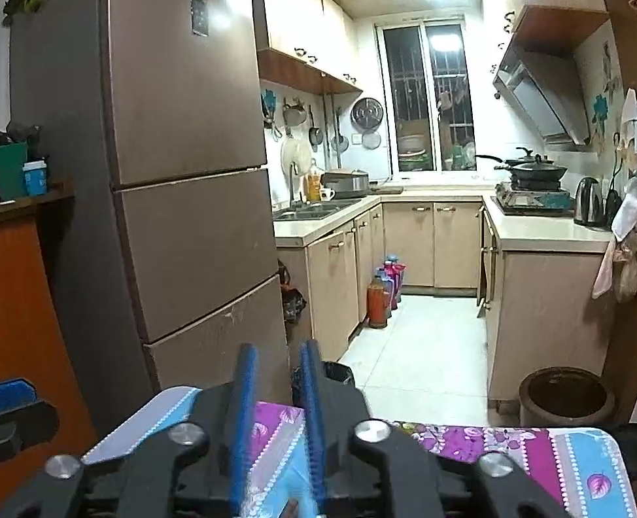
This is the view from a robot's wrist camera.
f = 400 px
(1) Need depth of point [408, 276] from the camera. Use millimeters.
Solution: Estimated at 3077 millimeters.
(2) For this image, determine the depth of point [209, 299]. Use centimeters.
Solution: Estimated at 99.1 centimeters.
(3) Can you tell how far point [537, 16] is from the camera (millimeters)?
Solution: It's 1204 millimeters away.
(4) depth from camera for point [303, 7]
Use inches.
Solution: Close to 80.9 inches.
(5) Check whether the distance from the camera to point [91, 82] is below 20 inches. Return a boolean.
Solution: false
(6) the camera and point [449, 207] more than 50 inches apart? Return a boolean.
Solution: true
